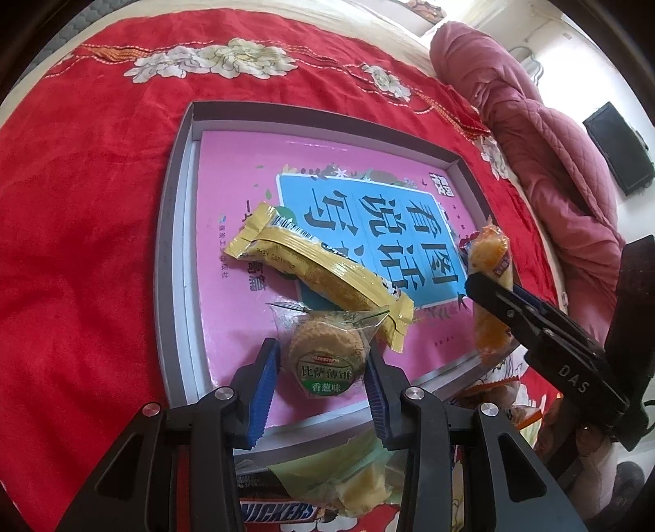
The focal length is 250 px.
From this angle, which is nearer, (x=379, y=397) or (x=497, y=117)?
(x=379, y=397)

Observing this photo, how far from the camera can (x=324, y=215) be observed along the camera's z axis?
17.3 cm

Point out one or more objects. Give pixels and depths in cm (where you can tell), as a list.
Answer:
- red floral blanket [82,204]
- long yellow wafer packet [319,278]: 13.0 cm
- blue title panel [368,228]: 18.4 cm
- green-wrapped cake [348,479]: 9.9 cm
- green label [327,360]: 10.0 cm
- shallow grey-rimmed box tray [174,228]: 11.6 cm

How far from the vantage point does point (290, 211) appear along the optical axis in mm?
164

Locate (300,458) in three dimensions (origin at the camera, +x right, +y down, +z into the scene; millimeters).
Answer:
(-8, 69, 80)

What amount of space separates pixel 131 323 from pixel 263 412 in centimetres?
8.6

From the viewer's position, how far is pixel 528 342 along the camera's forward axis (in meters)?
0.097

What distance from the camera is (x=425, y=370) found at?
0.162 meters

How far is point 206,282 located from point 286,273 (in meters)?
0.047

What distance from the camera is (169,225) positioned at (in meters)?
0.109

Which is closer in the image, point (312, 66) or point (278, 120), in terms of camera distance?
point (278, 120)

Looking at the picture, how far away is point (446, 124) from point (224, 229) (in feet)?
1.288

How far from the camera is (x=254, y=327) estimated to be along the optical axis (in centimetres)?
12.9

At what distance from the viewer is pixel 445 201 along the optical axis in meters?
0.247

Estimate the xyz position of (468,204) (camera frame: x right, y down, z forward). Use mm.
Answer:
(176, -92, 258)

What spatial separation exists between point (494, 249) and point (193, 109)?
0.750 ft

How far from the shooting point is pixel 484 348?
150 mm

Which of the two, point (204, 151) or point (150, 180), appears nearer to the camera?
point (150, 180)
